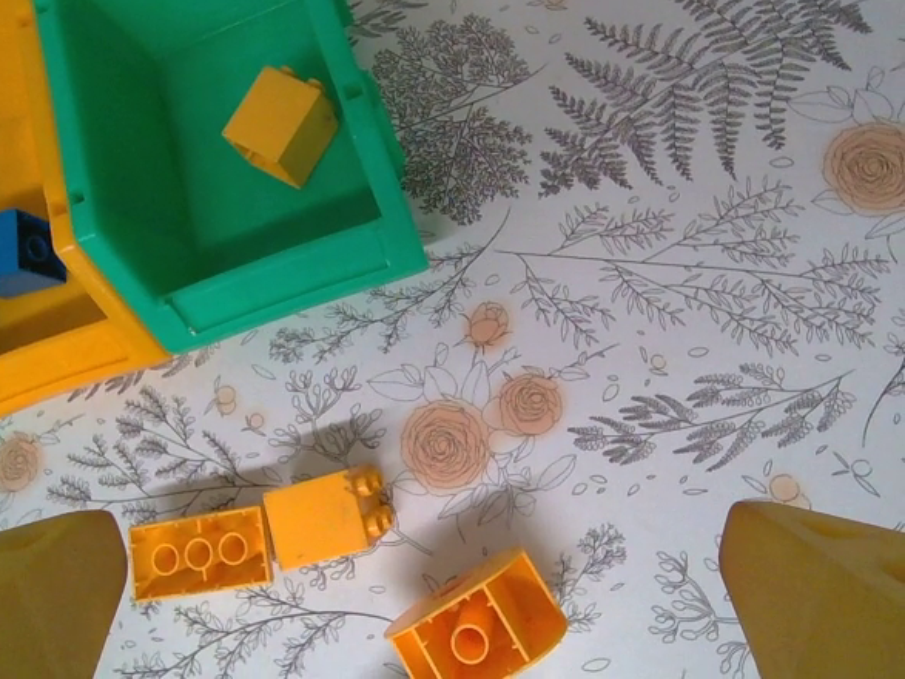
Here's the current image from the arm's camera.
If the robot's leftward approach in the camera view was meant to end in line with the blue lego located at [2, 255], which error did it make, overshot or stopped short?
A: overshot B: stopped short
B: stopped short
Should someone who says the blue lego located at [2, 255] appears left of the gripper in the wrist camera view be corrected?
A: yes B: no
B: no
